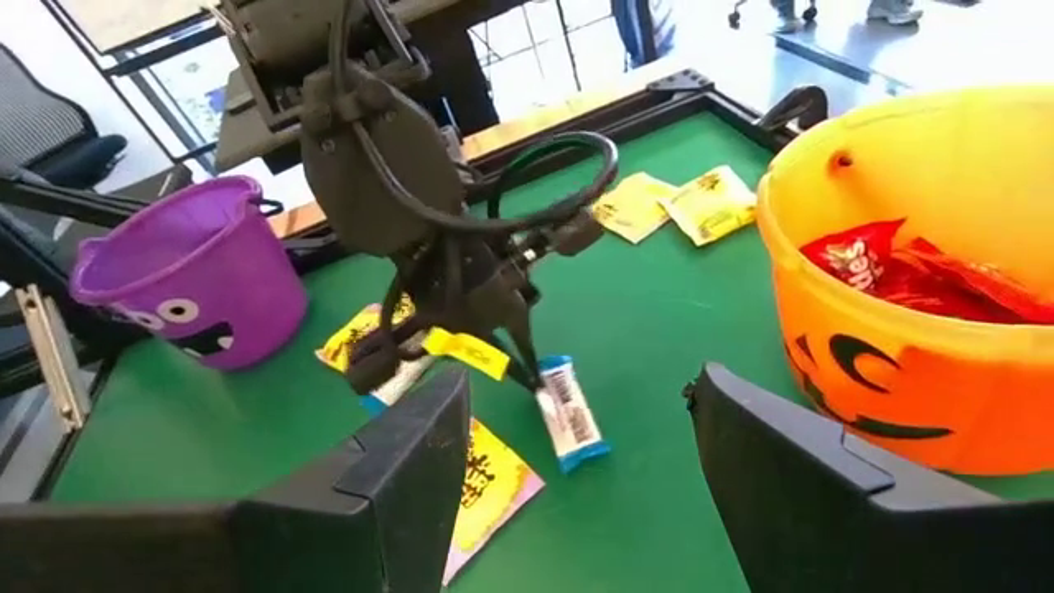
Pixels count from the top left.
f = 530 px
object width the yellow packet at <712, 206> (inches)	2.7
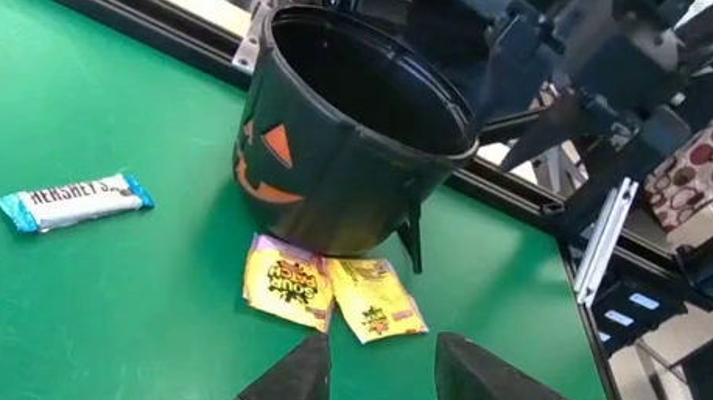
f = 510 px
object width the black bucket (inches)	7.2
